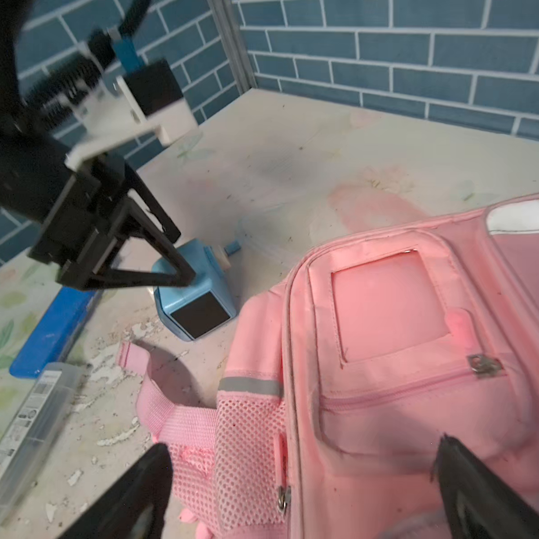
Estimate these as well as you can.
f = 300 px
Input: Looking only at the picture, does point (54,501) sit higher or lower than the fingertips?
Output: Lower
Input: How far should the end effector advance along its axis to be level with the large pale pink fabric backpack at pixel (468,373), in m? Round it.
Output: 0.07 m
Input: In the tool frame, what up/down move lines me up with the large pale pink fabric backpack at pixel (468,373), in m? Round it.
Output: Down by 0.03 m
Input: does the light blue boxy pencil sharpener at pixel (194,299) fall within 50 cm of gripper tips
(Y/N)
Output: Y
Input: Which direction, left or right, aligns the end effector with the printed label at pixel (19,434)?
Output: Left
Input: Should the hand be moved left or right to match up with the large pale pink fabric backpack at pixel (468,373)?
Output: Right
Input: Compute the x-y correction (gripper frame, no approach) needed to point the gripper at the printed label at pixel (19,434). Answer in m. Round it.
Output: Left by 0.25 m, down by 0.15 m
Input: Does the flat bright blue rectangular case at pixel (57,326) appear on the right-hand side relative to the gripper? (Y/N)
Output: N
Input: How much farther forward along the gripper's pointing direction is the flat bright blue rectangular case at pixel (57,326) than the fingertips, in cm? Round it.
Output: 22 cm
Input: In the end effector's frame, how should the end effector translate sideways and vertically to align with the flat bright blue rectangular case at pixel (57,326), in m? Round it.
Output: Left by 0.28 m, down by 0.11 m
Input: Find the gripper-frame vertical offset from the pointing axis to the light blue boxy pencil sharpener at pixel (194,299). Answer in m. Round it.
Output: Down by 0.05 m
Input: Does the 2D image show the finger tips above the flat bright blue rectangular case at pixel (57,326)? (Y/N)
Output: N
